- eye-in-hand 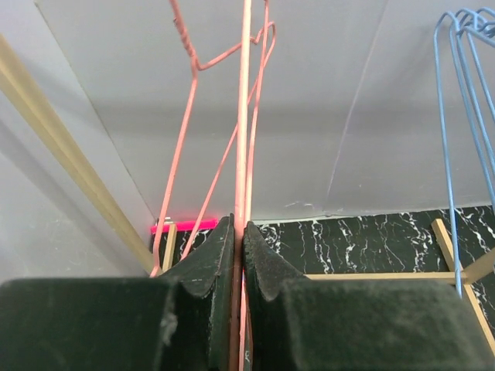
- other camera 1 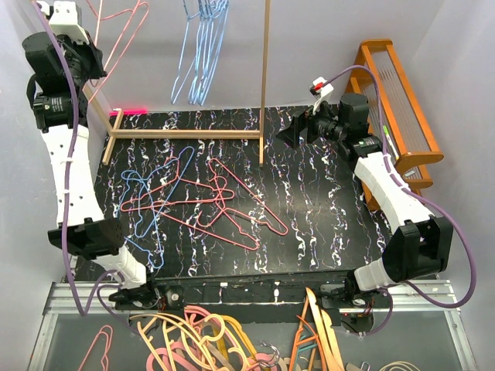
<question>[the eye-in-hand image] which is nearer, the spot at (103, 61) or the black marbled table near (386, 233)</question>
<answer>the spot at (103, 61)</answer>
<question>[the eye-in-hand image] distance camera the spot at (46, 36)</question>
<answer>roughly 368 mm</answer>
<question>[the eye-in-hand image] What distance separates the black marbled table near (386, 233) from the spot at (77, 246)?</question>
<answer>roughly 608 mm</answer>
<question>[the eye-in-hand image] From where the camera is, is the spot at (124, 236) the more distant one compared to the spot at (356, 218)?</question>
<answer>no</answer>
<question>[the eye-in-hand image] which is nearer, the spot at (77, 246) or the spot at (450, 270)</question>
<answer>the spot at (77, 246)</answer>
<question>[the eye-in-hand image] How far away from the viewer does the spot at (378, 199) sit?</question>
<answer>roughly 683 mm</answer>
